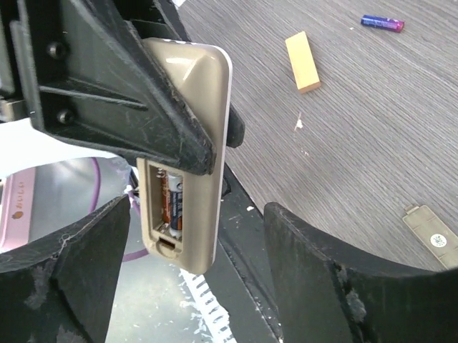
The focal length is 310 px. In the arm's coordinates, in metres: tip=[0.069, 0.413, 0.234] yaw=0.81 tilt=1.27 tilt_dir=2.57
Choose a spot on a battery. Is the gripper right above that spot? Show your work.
Battery: at (388, 24)
Going straight down, the gripper lands at: (202, 210)
Offset right in the image ≈ 0.113 m
Offset up in the image ≈ 0.228 m
Image right, in the arm's axes = (cos(yaw), sin(yaw)) = (cos(0.81), sin(0.81)) = (0.689, 0.724)
Image up, in the arm's axes = (-sin(yaw), cos(yaw)) = (-0.724, 0.689)
Move = offset right × image right + offset up × image up = 0.113 × (0.689, 0.724) + 0.228 × (-0.724, 0.689) = (-0.087, 0.239) m
New position = tip + move = (0.069, 0.413) + (-0.087, 0.239) = (-0.018, 0.652) m
Distance to move = √((-0.087)² + 0.239²) = 0.254 m
Lined up (within 0.02 m)? 0.254 ≥ 0.02, so no
